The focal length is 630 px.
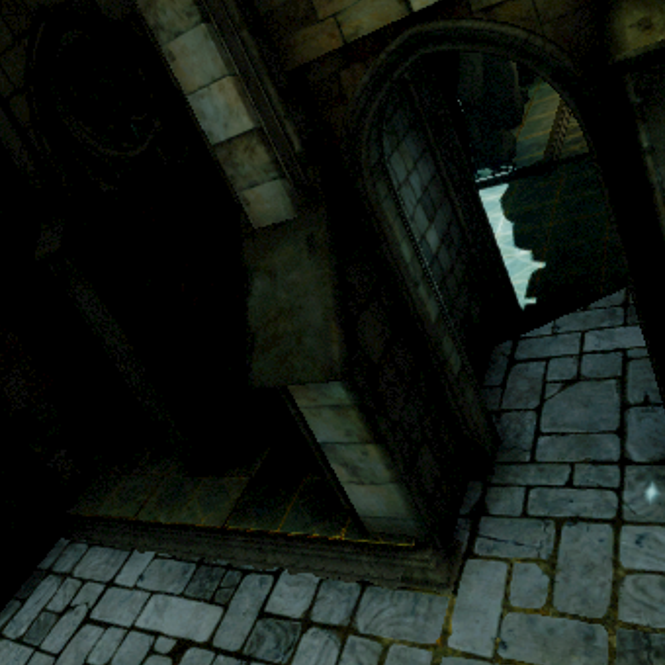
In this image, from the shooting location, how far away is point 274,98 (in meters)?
4.80

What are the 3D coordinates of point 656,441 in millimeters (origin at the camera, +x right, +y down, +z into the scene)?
(3020, 995, 6584)

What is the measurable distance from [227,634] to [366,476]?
2277 mm

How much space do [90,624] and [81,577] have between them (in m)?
0.93

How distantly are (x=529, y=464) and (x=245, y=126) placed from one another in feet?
14.8

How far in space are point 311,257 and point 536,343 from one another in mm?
4463

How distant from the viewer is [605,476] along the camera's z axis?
21.2 ft

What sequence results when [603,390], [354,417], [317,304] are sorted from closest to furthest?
[317,304] → [354,417] → [603,390]

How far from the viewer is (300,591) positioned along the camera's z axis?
6665 millimetres

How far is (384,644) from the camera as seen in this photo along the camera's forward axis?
586 cm

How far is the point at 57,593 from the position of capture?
8098 mm

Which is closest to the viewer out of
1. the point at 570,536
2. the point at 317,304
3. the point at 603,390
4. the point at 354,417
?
the point at 317,304

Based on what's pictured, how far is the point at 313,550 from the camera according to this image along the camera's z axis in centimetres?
685

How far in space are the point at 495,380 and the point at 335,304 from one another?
3.86 metres

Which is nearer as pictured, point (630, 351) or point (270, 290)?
point (270, 290)

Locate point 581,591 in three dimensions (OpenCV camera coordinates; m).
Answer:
(1.96, 2.08, 5.61)

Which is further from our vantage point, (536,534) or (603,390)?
(603,390)

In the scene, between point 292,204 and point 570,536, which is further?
point 570,536

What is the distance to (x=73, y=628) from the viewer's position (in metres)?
7.45

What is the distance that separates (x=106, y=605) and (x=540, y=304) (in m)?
9.81

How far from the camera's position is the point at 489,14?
430 centimetres

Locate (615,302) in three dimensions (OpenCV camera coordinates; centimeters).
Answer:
(354, -44, 863)

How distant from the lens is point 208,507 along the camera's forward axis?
25.7 ft
